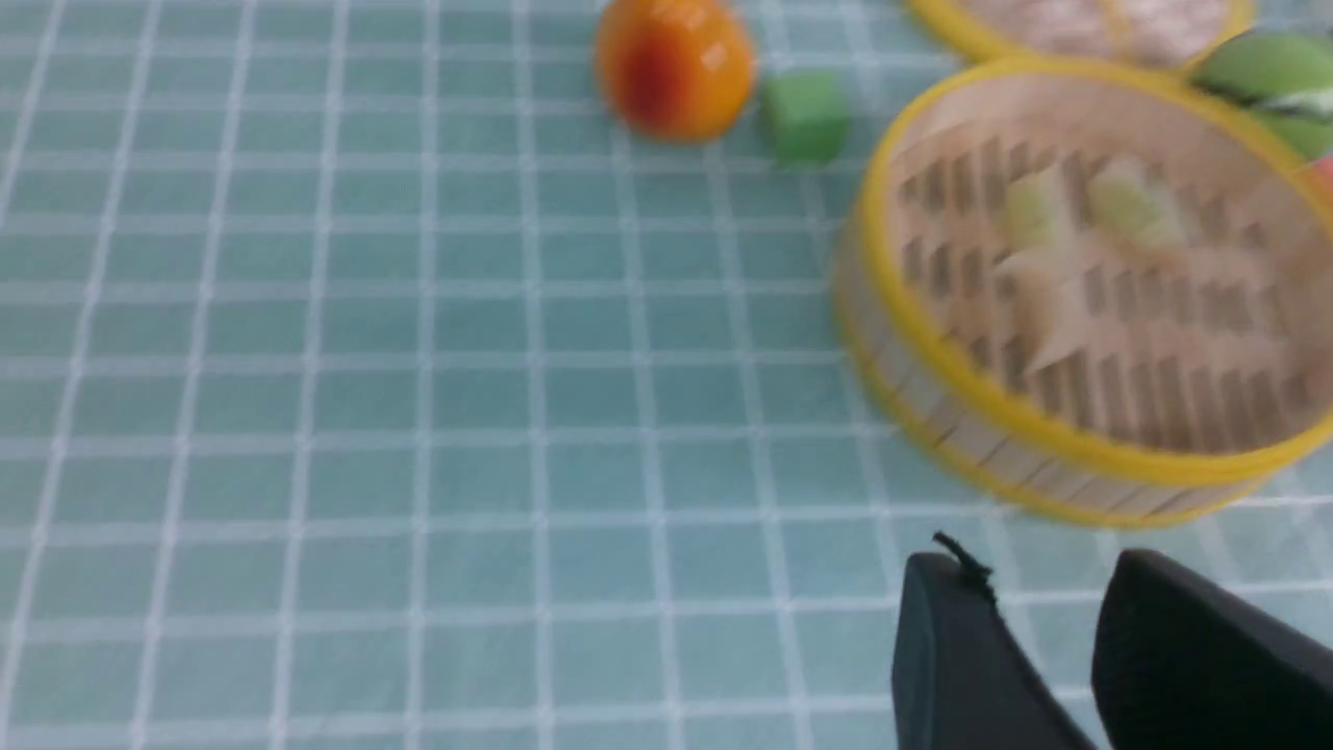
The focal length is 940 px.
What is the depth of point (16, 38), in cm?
49.8
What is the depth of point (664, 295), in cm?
44.8
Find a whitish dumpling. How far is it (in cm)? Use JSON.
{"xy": [1136, 211], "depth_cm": 43.6}
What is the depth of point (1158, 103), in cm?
45.4
